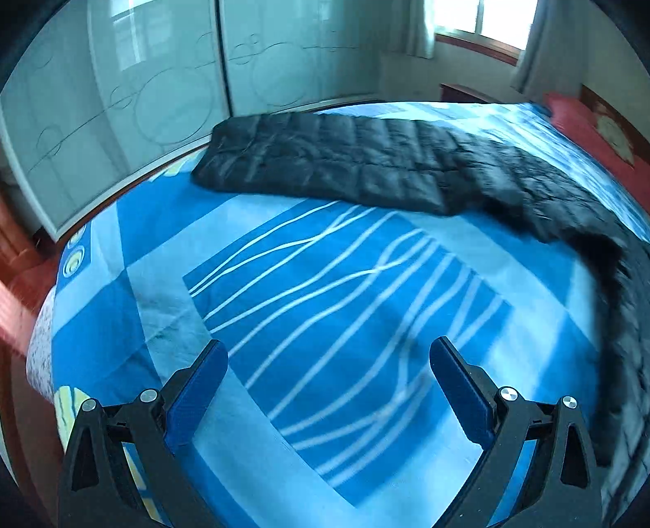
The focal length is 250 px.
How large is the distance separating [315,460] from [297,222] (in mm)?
138

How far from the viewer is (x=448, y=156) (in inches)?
7.66

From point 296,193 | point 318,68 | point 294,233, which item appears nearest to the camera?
point 294,233

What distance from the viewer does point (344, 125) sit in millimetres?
229

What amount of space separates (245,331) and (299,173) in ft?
0.413

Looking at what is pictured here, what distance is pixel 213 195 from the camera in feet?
0.618

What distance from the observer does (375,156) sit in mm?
201

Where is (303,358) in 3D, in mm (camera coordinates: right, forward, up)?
(-10, 110, -44)

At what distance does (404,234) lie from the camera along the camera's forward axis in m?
0.159

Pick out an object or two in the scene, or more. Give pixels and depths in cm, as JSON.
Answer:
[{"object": "jacket", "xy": [511, 186], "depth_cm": 14.9}, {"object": "bed", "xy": [326, 326], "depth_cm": 12.0}]

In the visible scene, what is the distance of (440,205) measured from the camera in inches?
6.71

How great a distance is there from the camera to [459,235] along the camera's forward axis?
159mm

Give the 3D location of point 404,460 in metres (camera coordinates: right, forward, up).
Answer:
(0.034, 0.079, -0.083)

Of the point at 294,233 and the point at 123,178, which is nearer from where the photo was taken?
the point at 294,233

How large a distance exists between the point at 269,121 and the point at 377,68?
223.6cm

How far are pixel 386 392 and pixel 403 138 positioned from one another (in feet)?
0.743

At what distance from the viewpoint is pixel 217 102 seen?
121.6 cm

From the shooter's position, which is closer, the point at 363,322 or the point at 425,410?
the point at 425,410
